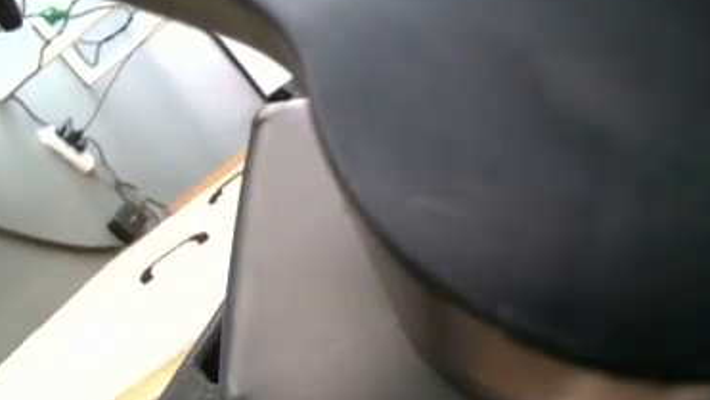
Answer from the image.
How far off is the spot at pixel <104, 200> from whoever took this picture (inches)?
86.2in
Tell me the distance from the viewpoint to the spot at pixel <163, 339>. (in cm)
57.2cm
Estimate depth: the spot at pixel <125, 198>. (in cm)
229.0cm
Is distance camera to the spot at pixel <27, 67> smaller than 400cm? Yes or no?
yes
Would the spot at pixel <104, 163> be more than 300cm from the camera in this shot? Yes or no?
no
